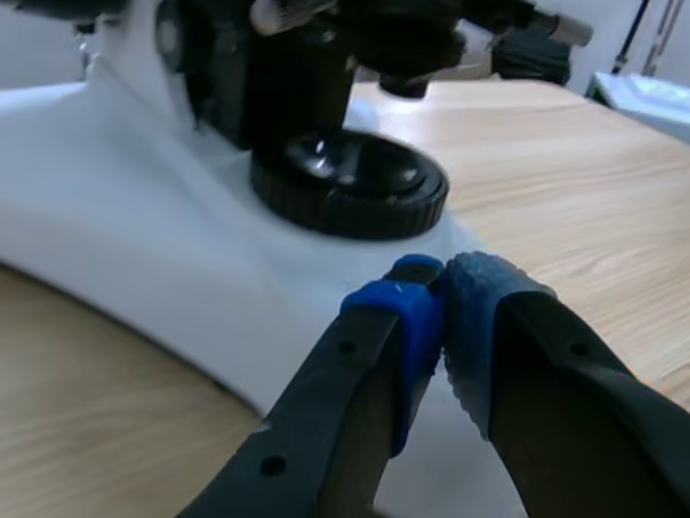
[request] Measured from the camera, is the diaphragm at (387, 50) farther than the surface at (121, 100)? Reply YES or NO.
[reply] NO
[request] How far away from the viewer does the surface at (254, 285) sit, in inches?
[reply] ~7.0in
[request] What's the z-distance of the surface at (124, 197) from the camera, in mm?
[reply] ~213mm
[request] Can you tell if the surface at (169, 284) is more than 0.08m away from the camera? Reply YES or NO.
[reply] YES
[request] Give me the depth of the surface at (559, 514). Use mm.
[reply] ~85mm
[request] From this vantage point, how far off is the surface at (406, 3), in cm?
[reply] ~16.6cm
